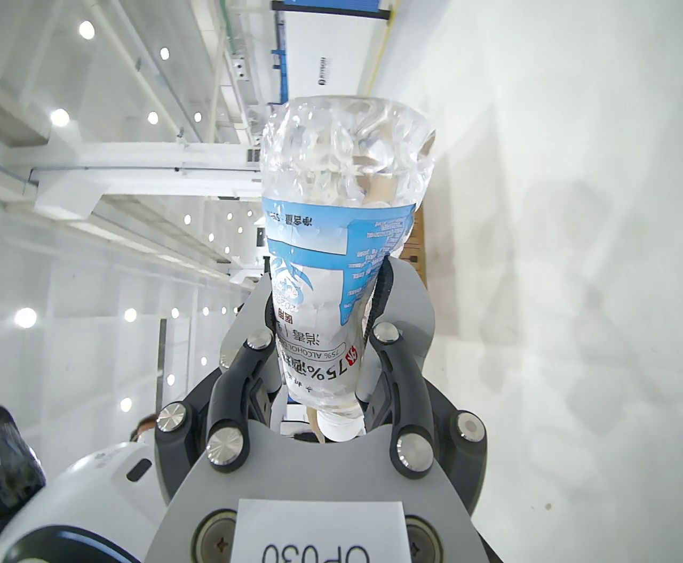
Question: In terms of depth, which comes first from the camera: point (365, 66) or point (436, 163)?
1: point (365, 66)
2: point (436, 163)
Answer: 2: point (436, 163)

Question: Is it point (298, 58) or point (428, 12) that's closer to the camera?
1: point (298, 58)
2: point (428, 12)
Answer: 2: point (428, 12)

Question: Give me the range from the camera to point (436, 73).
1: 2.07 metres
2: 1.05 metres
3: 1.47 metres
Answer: 3: 1.47 metres

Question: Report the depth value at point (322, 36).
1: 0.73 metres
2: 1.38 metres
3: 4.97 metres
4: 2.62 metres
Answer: 4: 2.62 metres

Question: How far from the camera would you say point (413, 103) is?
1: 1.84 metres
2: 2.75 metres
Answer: 1: 1.84 metres

